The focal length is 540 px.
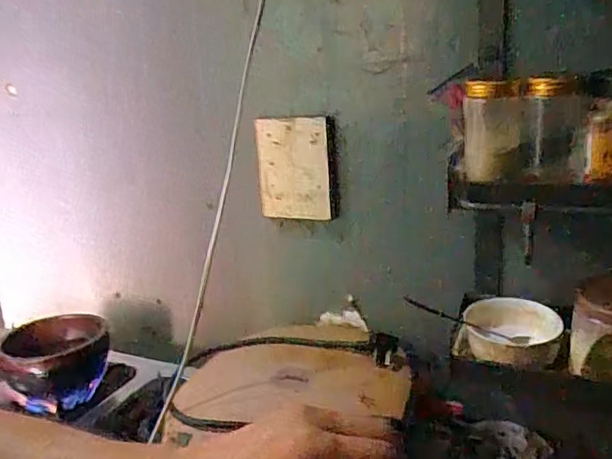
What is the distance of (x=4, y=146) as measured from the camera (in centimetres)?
111.1

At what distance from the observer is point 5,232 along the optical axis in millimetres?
1153

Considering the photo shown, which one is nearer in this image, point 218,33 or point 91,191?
point 218,33

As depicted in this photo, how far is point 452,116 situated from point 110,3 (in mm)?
603

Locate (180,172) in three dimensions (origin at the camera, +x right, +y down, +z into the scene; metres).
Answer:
(-0.222, -0.100, 0.956)

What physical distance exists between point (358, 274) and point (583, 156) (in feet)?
1.099

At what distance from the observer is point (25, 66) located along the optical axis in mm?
1026

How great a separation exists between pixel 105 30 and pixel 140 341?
0.580m

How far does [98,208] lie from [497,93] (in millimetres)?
814

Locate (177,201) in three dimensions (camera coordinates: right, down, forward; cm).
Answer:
(-23.4, -5.0, 98.2)

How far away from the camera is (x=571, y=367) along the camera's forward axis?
565 millimetres

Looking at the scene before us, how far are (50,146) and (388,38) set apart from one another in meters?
0.747

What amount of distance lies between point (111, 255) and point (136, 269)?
61 mm

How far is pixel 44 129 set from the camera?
1.063 metres

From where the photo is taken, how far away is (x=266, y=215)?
30.38 inches

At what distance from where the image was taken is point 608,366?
550mm

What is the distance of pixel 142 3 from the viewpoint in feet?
2.726

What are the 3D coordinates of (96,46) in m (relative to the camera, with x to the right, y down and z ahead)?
(-0.361, -0.316, 0.931)

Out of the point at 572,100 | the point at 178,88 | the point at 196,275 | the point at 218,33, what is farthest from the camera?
the point at 196,275

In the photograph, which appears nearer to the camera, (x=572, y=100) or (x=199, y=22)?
(x=572, y=100)

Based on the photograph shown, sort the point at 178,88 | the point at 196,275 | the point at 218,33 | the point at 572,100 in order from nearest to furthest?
1. the point at 572,100
2. the point at 218,33
3. the point at 178,88
4. the point at 196,275

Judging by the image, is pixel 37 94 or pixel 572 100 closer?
pixel 572 100

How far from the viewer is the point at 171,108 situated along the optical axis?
35.61 inches
